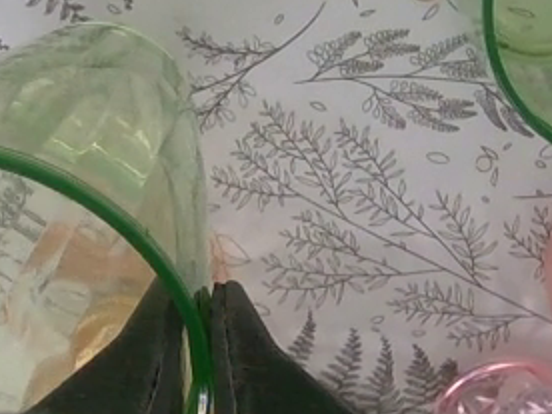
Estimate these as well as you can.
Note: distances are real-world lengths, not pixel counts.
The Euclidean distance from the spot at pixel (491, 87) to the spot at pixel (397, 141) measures 37mm.
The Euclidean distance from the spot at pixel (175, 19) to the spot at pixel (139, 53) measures 21mm.
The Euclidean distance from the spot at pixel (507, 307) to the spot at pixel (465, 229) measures 37mm.
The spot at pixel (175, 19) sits 274mm from the camera.
